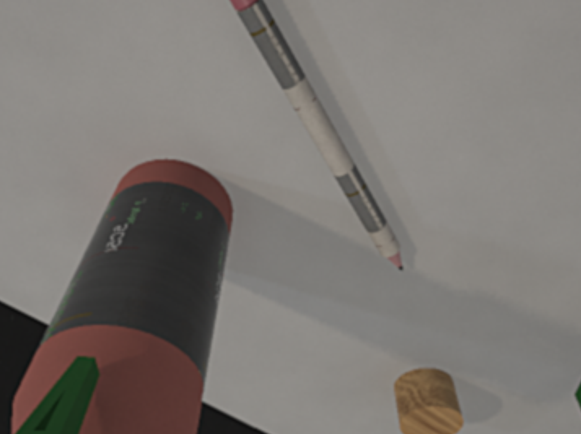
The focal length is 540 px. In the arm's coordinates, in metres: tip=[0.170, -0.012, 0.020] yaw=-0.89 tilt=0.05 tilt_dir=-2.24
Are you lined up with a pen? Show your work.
Pen: at (305, 101)
Spot straight below the gripper: (323, 154)
Error right in the picture: about -0.008 m
Error up in the picture: about 0.026 m
Picture right, in the arm's axes = (cos(yaw), sin(yaw)) = (cos(-0.89), sin(-0.89)) = (0.629, -0.777)
Picture up, in the arm's axes = (-sin(yaw), cos(yaw)) = (0.777, 0.629)
Move = error right * picture right + error up * picture up = -0.008 * (0.629, -0.777) + 0.026 * (0.777, 0.629) = (0.015, 0.023) m
Target = tip + move = (0.170, -0.012) + (0.015, 0.023) = (0.185, 0.011) m
Length of the move = sqrt(0.015^2 + 0.023^2) = 0.027 m
Lined up (within 0.02 m)? 0.027 >= 0.02, so no
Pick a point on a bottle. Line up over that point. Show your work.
Bottle: at (142, 366)
Spot straight below the gripper: (323, 154)
Error right in the picture: about -0.046 m
Error up in the picture: about -0.006 m
Picture right, in the arm's axes = (cos(yaw), sin(yaw)) = (cos(-0.89), sin(-0.89)) = (0.629, -0.777)
Picture up, in the arm's axes = (-sin(yaw), cos(yaw)) = (0.777, 0.629)
Move = error right * picture right + error up * picture up = -0.046 * (0.629, -0.777) + (-0.006) * (0.777, 0.629) = (-0.034, 0.032) m
Target = tip + move = (0.170, -0.012) + (-0.034, 0.032) = (0.136, 0.020) m
Length of the move = sqrt((-0.034)^2 + 0.032^2) = 0.047 m
Lined up before the move (within 0.02 m)? 0.047 >= 0.02, so no
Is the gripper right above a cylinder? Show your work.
Cylinder: at (427, 405)
Spot straight below the gripper: (323, 154)
Error right in the picture: about 0.056 m
Error up in the picture: about -0.124 m
Picture right, in the arm's axes = (cos(yaw), sin(yaw)) = (cos(-0.89), sin(-0.89)) = (0.629, -0.777)
Picture up, in the arm's axes = (-sin(yaw), cos(yaw)) = (0.777, 0.629)
Move = error right * picture right + error up * picture up = 0.056 * (0.629, -0.777) + (-0.124) * (0.777, 0.629) = (-0.061, -0.122) m
Target = tip + move = (0.170, -0.012) + (-0.061, -0.122) = (0.109, -0.134) m
Length of the move = sqrt((-0.061)^2 + (-0.122)^2) = 0.136 m
Lined up (within 0.02 m)? 0.136 >= 0.02, so no
